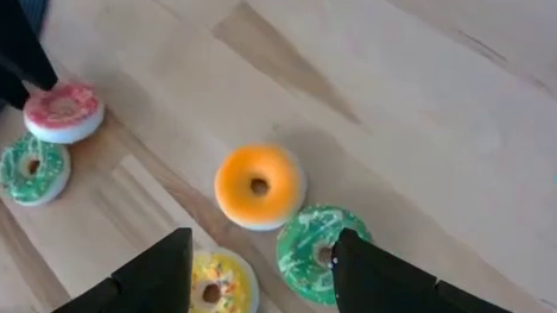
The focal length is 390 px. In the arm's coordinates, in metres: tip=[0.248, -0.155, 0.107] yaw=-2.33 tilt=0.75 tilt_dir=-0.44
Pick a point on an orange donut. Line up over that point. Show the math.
Orange donut: at (260, 180)
Spot straight below the gripper: (303, 281)
Offset right in the image ~ -0.020 m
Offset up in the image ~ 0.055 m
Image right, in the arm's axes = (cos(yaw), sin(yaw)) = (cos(-2.33), sin(-2.33)) = (-0.688, -0.725)
Image up, in the arm's axes = (-sin(yaw), cos(yaw)) = (0.725, -0.688)
Move = offset right * image right + offset up * image up = -0.020 * (-0.688, -0.725) + 0.055 * (0.725, -0.688) = (0.054, -0.023) m
Target = tip + move = (0.248, -0.155) + (0.054, -0.023) = (0.302, -0.178) m
Length of the move = sqrt(0.054**2 + (-0.023)**2) = 0.059 m
Lined up already (within 0.02 m)? 0.059 >= 0.02, so no
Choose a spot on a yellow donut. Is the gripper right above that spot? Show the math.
Yellow donut: at (223, 305)
Spot straight below the gripper: (303, 281)
Offset right in the image ~ -0.040 m
Offset up in the image ~ -0.010 m
Image right, in the arm's axes = (cos(yaw), sin(yaw)) = (cos(-2.33), sin(-2.33)) = (-0.688, -0.725)
Image up, in the arm's axes = (-sin(yaw), cos(yaw)) = (0.725, -0.688)
Move = offset right * image right + offset up * image up = -0.040 * (-0.688, -0.725) + (-0.010) * (0.725, -0.688) = (0.020, 0.036) m
Target = tip + move = (0.248, -0.155) + (0.020, 0.036) = (0.268, -0.119) m
Length of the move = sqrt(0.020**2 + 0.036**2) = 0.041 m
Lined up (within 0.02 m)? 0.041 >= 0.02, so no
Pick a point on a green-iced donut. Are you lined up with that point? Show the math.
Green-iced donut: at (308, 237)
Spot straight below the gripper: (303, 281)
Offset right in the image ~ 0.003 m
Offset up in the image ~ 0.021 m
Image right, in the arm's axes = (cos(yaw), sin(yaw)) = (cos(-2.33), sin(-2.33)) = (-0.688, -0.725)
Image up, in the arm's axes = (-sin(yaw), cos(yaw)) = (0.725, -0.688)
Move = offset right * image right + offset up * image up = 0.003 * (-0.688, -0.725) + 0.021 * (0.725, -0.688) = (0.013, -0.017) m
Target = tip + move = (0.248, -0.155) + (0.013, -0.017) = (0.261, -0.172) m
Length of the move = sqrt(0.013**2 + (-0.017)**2) = 0.021 m
Lined up (within 0.02 m)? 0.021 >= 0.02, so no
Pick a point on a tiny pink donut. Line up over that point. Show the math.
Tiny pink donut: at (62, 110)
Spot straight below the gripper: (303, 281)
Offset right in the image ~ -0.142 m
Offset up in the image ~ 0.108 m
Image right, in the arm's axes = (cos(yaw), sin(yaw)) = (cos(-2.33), sin(-2.33)) = (-0.688, -0.725)
Image up, in the arm's axes = (-sin(yaw), cos(yaw)) = (0.725, -0.688)
Move = offset right * image right + offset up * image up = -0.142 * (-0.688, -0.725) + 0.108 * (0.725, -0.688) = (0.176, 0.029) m
Target = tip + move = (0.248, -0.155) + (0.176, 0.029) = (0.424, -0.126) m
Length of the move = sqrt(0.176**2 + 0.029**2) = 0.178 m
Lined up already (within 0.02 m)? 0.178 >= 0.02, so no
